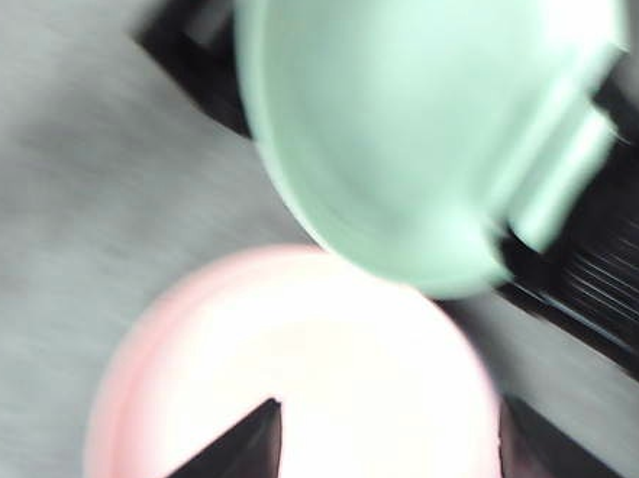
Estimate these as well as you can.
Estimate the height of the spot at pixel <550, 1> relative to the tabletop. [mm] 52 mm
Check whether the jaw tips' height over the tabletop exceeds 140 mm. yes
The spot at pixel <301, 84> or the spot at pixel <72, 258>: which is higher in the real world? the spot at pixel <301, 84>
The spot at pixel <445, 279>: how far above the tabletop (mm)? 50 mm
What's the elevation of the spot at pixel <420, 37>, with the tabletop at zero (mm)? 70 mm
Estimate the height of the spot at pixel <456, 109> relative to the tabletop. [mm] 48 mm
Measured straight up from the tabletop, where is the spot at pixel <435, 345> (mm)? 20 mm
